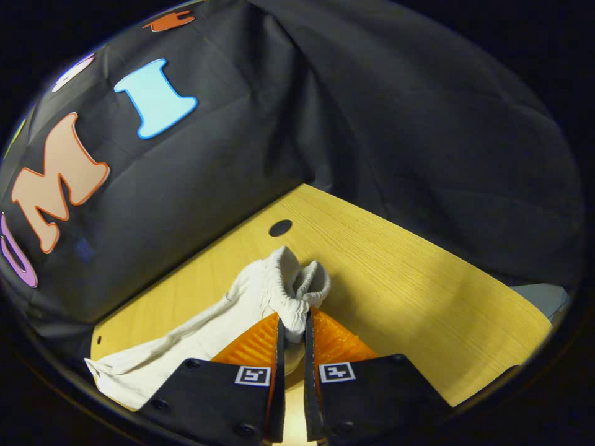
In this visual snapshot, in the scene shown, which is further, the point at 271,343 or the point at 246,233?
the point at 246,233

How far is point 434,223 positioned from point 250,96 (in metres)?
0.70

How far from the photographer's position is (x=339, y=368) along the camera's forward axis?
5.6 cm

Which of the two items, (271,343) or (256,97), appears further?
(256,97)

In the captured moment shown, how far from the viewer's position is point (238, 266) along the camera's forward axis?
36.7 centimetres

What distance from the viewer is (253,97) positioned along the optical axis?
405mm

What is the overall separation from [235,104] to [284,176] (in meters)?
0.26

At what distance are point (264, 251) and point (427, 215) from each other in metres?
0.54

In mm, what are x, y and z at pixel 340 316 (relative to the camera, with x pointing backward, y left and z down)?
(-203, -51, 122)

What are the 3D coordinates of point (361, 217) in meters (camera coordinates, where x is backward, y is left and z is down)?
(-0.344, -0.114, -0.011)

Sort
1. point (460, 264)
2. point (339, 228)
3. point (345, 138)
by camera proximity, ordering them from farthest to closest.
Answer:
point (345, 138) > point (339, 228) > point (460, 264)

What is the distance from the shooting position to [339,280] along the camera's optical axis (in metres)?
0.25

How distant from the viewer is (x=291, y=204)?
502mm

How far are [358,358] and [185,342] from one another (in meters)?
0.24

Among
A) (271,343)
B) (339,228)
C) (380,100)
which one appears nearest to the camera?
(271,343)

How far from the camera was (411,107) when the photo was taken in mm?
364

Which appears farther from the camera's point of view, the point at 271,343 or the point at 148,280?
the point at 148,280

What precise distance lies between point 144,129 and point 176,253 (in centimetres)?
38.3

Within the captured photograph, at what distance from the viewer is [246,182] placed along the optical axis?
49.0 centimetres

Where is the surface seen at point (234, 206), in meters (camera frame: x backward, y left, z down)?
(-0.501, 0.164, -0.049)

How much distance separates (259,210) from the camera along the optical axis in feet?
1.78

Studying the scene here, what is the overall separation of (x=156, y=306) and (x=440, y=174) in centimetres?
83.6

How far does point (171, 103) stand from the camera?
0.32 metres
